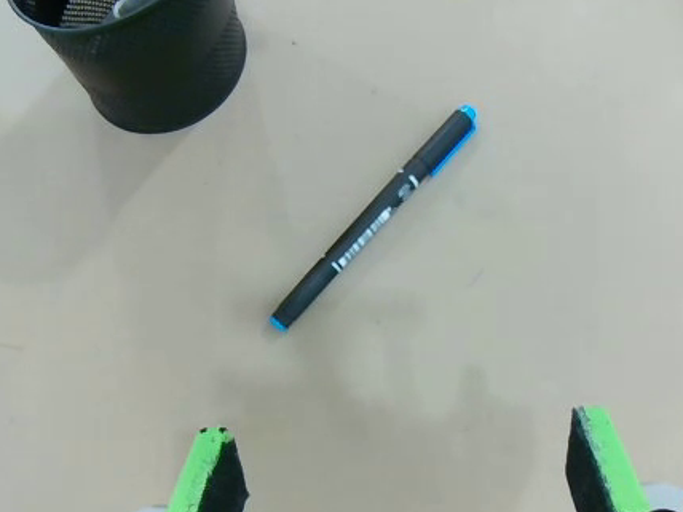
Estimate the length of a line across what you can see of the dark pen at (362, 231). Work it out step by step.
Actual span ≈ 13.2 cm
Opposite edges: (274, 327), (475, 110)
Span in the image = √((475 - 274)² + (327 - 110)²) = 296 px
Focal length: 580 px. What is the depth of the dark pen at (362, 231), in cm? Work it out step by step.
Depth = focal length × actual span / span in the image = 580 × 13.2 / 296 = 25.9 cm
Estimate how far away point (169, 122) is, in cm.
23.7
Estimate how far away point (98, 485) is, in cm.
22.6
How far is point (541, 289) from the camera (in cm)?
26.1
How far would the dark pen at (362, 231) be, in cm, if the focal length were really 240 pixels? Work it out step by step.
Depth = focal length × actual span / span in the image = 240 × 13.2 / 296 = 10.7 cm
